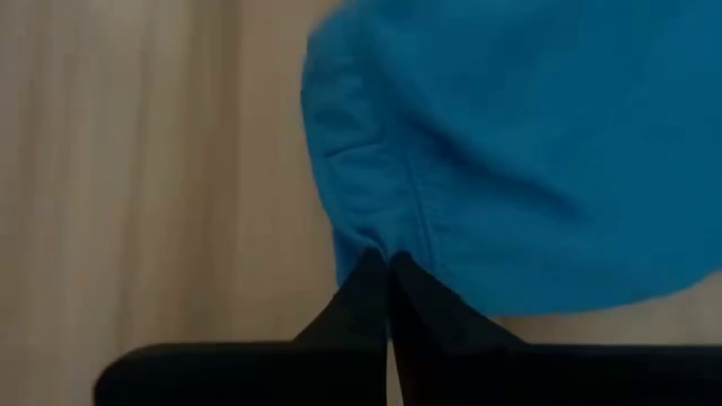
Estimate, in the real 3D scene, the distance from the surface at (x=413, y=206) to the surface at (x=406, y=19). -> Looks like 8.0 cm.
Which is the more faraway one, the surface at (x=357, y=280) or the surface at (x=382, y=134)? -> The surface at (x=382, y=134) sits farther back.
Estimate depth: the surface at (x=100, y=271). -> It's about 16.5 cm away.
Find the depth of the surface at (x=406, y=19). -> Around 15.5 cm.
